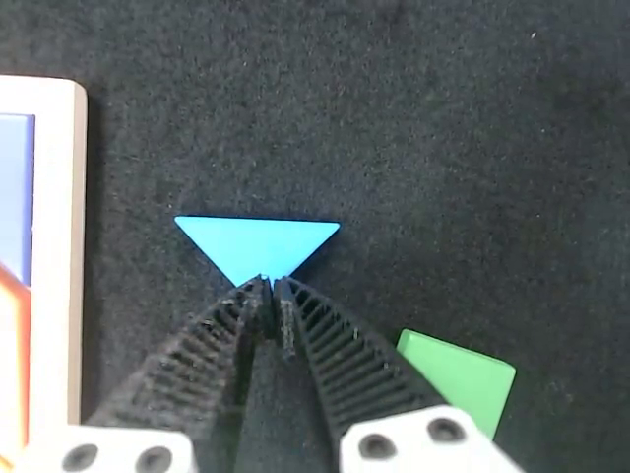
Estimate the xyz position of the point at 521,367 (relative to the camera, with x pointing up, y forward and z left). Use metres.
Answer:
(-0.045, 0.147, -0.070)

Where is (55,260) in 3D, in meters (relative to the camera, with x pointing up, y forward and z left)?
(-0.009, 0.128, 0.073)

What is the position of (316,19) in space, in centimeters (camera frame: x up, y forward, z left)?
(6.6, 14.1, -0.2)

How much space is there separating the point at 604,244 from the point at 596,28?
0.07 m

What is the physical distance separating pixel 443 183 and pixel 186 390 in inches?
3.93

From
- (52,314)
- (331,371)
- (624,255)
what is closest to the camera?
(331,371)

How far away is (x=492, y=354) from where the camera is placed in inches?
5.77

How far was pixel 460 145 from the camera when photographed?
14.5cm

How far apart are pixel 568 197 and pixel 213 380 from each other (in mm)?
127

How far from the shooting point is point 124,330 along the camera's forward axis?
5.38 inches

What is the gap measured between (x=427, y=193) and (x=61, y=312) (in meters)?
0.12

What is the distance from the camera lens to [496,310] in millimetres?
147

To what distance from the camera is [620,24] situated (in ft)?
0.49

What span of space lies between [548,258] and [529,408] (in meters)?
0.05

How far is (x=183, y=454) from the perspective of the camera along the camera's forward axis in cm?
7.2

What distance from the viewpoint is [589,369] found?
14.9 centimetres

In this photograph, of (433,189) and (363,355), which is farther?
(433,189)

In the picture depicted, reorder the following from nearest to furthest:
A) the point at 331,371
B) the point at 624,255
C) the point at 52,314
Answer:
the point at 331,371 → the point at 52,314 → the point at 624,255

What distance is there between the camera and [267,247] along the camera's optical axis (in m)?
0.14

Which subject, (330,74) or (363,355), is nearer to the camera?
(363,355)

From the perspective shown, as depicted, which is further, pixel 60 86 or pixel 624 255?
pixel 624 255

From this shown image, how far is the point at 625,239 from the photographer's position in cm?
15.0

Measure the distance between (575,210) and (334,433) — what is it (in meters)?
0.12
